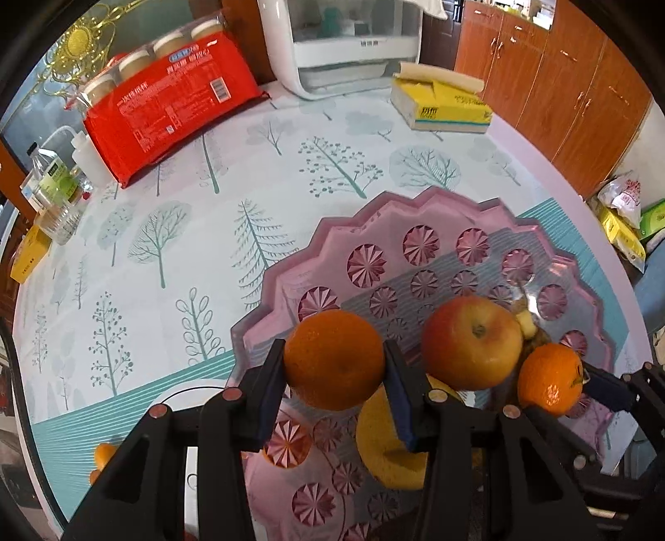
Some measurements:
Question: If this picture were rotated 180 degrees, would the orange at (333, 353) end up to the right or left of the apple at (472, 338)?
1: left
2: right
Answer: 2

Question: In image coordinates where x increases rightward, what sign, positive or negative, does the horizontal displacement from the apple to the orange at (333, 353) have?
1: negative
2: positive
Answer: 1

